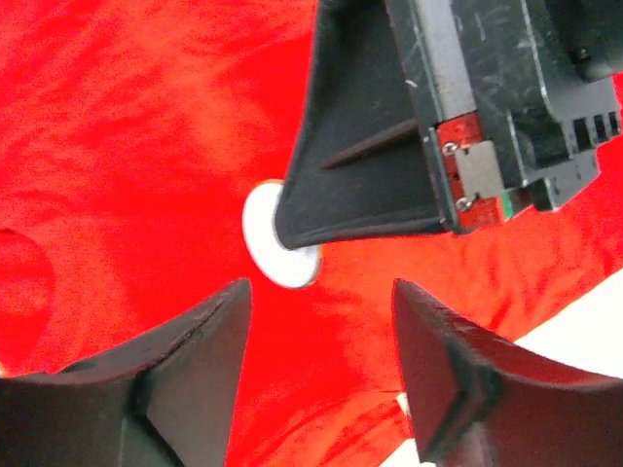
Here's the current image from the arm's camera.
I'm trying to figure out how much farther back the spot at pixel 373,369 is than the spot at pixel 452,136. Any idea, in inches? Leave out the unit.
8.2
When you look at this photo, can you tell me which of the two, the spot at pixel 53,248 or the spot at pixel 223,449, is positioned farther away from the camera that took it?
spot at pixel 53,248
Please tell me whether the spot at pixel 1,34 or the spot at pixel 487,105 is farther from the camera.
spot at pixel 1,34
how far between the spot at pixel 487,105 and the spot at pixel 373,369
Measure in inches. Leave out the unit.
9.5
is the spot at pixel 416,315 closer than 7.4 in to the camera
yes
